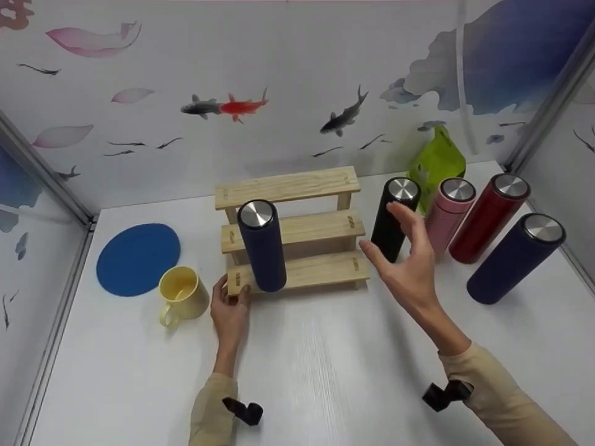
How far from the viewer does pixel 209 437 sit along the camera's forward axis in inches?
19.46

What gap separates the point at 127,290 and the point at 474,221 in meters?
0.765

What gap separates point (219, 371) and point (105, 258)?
0.448 metres

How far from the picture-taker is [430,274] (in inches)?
17.28

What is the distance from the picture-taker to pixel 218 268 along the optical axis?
0.769 m

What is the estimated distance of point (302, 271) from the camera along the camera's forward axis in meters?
0.701

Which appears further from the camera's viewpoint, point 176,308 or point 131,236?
point 131,236

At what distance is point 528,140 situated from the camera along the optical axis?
87.4 centimetres

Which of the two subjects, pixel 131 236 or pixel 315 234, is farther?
pixel 131 236

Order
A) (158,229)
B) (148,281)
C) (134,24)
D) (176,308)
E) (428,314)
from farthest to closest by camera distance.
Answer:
(158,229), (148,281), (176,308), (134,24), (428,314)

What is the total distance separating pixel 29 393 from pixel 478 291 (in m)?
0.963

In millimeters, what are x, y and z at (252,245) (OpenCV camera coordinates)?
(-78, 39, 552)

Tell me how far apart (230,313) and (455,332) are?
37.4cm

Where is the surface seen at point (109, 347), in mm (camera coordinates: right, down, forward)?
(-384, 255, 648)

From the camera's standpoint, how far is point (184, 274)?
0.659m

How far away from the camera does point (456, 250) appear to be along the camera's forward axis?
2.496 feet

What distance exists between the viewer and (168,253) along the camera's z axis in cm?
80.2

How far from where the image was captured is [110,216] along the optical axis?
2.863ft

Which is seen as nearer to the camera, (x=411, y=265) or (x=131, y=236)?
(x=411, y=265)

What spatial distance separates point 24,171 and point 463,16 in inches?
38.14

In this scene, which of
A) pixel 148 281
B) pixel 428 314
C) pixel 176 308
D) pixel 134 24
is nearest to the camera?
pixel 428 314

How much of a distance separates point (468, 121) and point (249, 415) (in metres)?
0.807

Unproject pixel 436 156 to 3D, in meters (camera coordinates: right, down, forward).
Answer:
(0.325, -0.156, 0.797)
